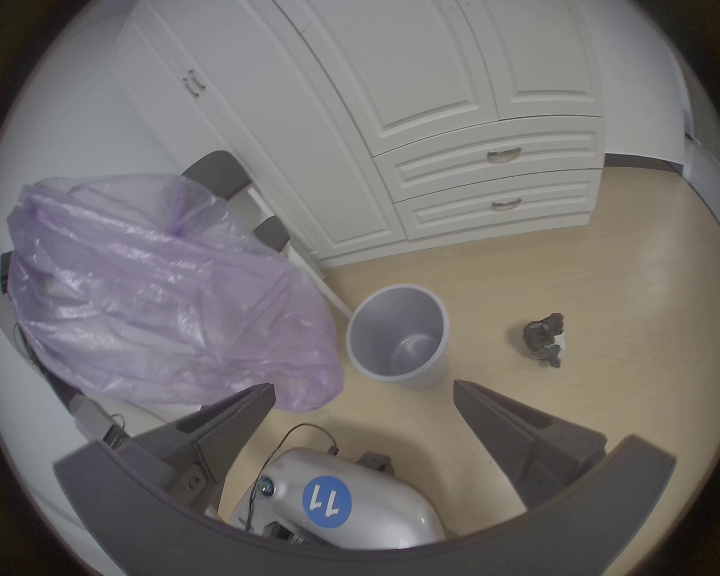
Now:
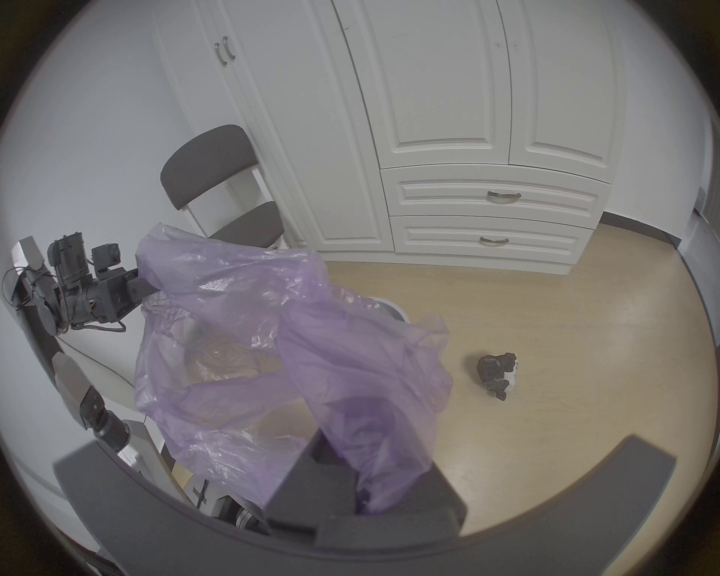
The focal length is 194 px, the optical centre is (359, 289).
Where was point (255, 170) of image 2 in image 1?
[251, 189]
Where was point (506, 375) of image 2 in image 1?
[556, 338]
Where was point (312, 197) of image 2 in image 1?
[312, 203]
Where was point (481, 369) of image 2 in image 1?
[529, 338]
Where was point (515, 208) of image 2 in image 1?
[518, 164]
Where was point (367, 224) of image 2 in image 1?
[373, 217]
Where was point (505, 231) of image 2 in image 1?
[515, 191]
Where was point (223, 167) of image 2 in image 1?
[218, 193]
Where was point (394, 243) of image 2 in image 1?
[405, 230]
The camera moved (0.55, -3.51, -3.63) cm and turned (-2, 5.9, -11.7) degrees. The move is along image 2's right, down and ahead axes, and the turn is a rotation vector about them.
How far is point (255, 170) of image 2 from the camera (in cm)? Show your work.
Same point in image 1: (251, 189)
Lens distortion: too large to triangulate
Estimated depth ≈ 63.5 cm
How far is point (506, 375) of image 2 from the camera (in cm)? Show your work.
Same point in image 1: (556, 338)
Lens distortion: too large to triangulate
Estimated depth ≈ 40.6 cm
